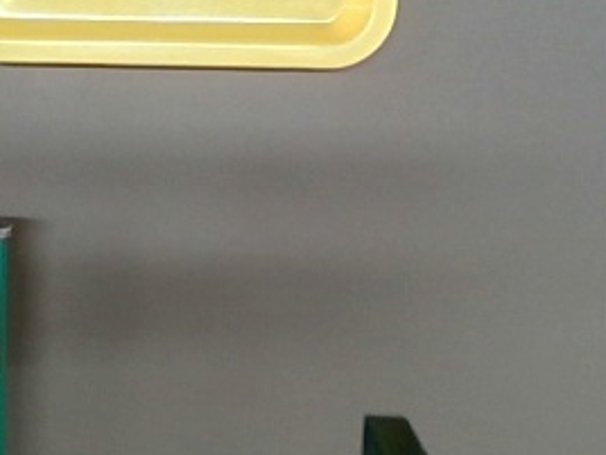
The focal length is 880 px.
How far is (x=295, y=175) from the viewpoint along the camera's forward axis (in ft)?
1.767

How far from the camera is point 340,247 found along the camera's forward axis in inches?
21.78

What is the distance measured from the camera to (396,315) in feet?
1.867

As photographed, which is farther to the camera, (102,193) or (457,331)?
(457,331)

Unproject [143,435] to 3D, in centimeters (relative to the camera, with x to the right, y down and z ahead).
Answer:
(-10.2, 13.1, 56.4)

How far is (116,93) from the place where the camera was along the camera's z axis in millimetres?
511

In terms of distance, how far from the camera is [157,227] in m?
0.533

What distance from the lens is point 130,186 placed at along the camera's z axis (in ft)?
1.722

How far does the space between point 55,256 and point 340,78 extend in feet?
0.672

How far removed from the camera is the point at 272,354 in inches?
22.17

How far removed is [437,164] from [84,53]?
0.223m

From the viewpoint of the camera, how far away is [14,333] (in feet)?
1.758

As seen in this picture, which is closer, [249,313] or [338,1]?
[338,1]

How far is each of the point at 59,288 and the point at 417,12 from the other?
0.899 feet

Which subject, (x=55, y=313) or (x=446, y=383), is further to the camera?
(x=446, y=383)

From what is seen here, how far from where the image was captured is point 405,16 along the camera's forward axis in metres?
0.526

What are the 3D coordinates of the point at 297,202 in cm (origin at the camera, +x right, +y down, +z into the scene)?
(-0.4, -1.6, 54.3)

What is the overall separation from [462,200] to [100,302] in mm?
231

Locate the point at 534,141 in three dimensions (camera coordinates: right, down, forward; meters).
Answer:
(0.139, -0.054, 0.556)

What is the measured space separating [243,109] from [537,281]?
213mm

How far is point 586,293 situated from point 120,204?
11.60 inches
